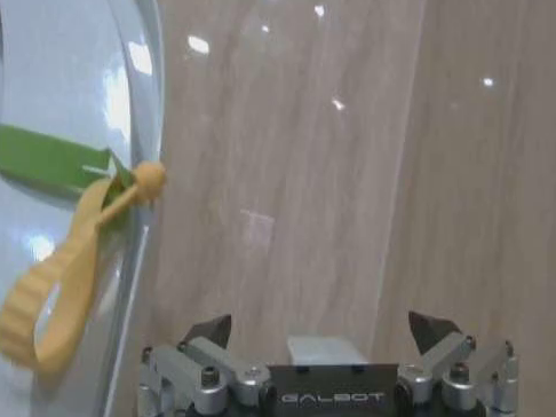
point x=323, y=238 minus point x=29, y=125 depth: 0.357 m
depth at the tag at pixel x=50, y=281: 0.160 m
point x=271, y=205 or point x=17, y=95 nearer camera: Point x=17, y=95
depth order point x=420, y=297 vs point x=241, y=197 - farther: Point x=241, y=197
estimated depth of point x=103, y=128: 0.233 m
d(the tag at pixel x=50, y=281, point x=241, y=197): 0.415 m
